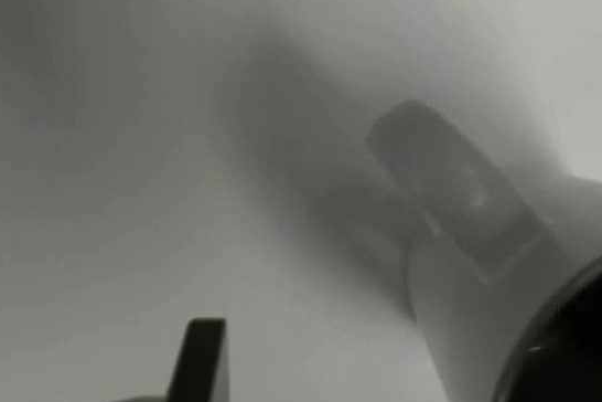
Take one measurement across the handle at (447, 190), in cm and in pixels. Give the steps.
Real size ≈ 2.7 cm
Edge pixels: (421, 212), (486, 158)
Size in pixels = √((486 − 421)² + (212 − 158)²) = 85 px
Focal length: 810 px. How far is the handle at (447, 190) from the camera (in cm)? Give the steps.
Depth = focal length × real size / size in pixels = 810 × 2.7 / 85 = 25.7 cm
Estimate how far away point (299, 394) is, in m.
0.28
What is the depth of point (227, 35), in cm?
24.7
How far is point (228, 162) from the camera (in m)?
0.26
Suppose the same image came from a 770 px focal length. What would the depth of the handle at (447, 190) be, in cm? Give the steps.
Depth = focal length × real size / size in pixels = 770 × 2.7 / 85 = 24.5 cm
